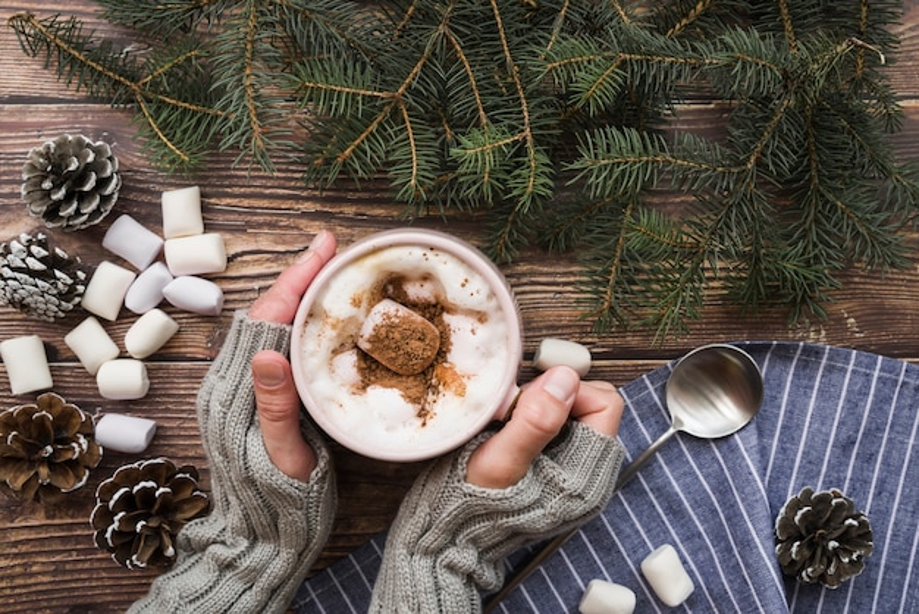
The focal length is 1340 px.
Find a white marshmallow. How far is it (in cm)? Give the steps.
Position in the image: (667, 576)
Edge pixels: (654, 551), (681, 602)
Apparent size = √((681 - 654)² + (602 - 551)²) = 58 px
Real size ≈ 2.6 cm
Depth = focal length · real size / apparent size = 1340 · 2.6 / 58 = 60.1 cm
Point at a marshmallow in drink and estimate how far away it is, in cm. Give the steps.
Position in the image: (398, 338)
Edge pixels: (364, 318), (433, 359)
Apparent size = √((433 - 364)² + (359 - 318)²) = 80 px
Real size ≈ 3.3 cm
Depth = focal length · real size / apparent size = 1340 · 3.3 / 80 = 55.3 cm
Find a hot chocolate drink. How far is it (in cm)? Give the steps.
Position in the image: (407, 348)
Edge pixels: (304, 401), (507, 295)
Apparent size = √((507 - 304)² + (401 - 295)²) = 229 px
Real size ≈ 9.4 cm
Depth = focal length · real size / apparent size = 1340 · 9.4 / 229 = 55.0 cm
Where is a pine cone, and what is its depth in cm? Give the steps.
Position in the image: (146, 511)
Edge pixels: (104, 550), (191, 466)
Apparent size = √((191 - 104)² + (550 - 466)²) = 121 px
Real size ≈ 5.4 cm
Depth = focal length · real size / apparent size = 1340 · 5.4 / 121 = 59.8 cm
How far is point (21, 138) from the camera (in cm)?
61.6
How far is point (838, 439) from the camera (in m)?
0.623
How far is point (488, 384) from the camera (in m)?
0.556
